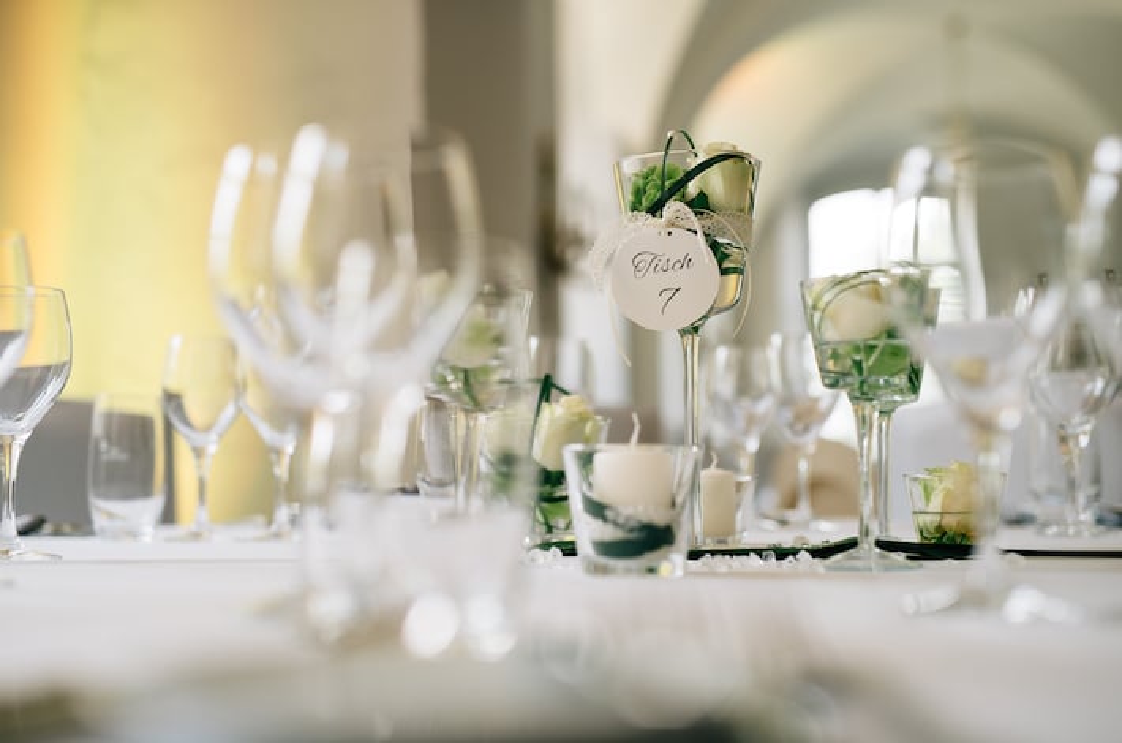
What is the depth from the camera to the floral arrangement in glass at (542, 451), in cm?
92.0
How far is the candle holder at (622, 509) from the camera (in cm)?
70.1
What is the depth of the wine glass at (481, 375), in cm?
83.1
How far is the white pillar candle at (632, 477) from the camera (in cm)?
69.7
